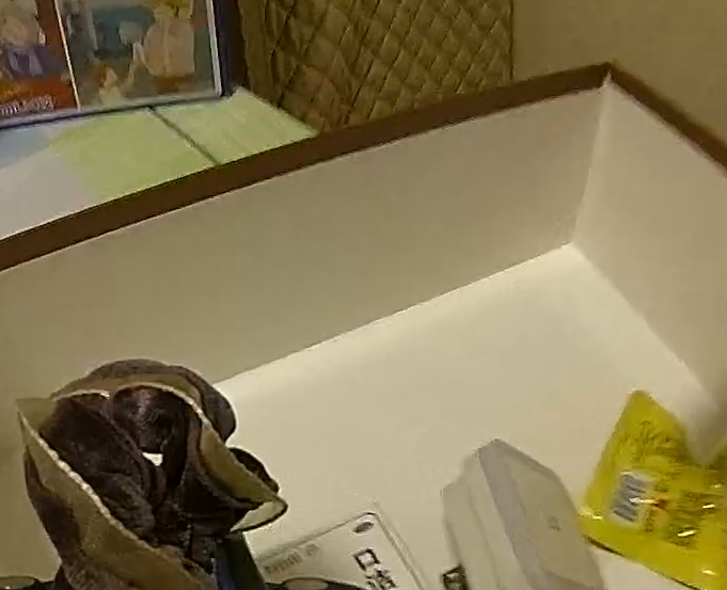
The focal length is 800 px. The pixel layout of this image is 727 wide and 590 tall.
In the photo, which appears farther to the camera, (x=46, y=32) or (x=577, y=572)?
(x=46, y=32)

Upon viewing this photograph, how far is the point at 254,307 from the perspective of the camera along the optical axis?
1.117 ft

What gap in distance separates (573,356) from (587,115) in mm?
117

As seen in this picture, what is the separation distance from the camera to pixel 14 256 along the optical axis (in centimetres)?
26.1

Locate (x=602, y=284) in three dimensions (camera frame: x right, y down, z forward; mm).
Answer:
(132, -7, 423)

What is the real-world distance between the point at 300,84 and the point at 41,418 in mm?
590

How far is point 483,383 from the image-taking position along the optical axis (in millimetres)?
372

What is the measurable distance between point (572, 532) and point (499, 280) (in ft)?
0.533

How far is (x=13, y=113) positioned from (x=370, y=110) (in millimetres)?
387

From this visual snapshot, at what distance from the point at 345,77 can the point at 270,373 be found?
0.437 metres

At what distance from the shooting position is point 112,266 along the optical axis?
0.934ft

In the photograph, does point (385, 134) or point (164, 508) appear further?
point (385, 134)

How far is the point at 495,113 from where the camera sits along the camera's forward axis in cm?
34.3

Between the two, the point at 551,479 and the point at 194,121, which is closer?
the point at 551,479

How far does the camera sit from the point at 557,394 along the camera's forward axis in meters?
0.370

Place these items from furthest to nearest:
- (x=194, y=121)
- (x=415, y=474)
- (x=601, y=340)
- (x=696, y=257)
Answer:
(x=194, y=121) → (x=601, y=340) → (x=696, y=257) → (x=415, y=474)

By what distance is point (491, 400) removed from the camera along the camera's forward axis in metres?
0.364

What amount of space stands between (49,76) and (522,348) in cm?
34.6

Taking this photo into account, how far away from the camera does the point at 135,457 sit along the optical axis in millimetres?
129

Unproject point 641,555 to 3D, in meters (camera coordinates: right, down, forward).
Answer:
(0.119, 0.102, 0.305)

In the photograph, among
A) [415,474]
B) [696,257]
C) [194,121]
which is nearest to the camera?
[415,474]

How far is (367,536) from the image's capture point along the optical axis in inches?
10.94

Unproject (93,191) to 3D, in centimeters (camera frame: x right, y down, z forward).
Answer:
(-16.1, -6.4, 46.1)
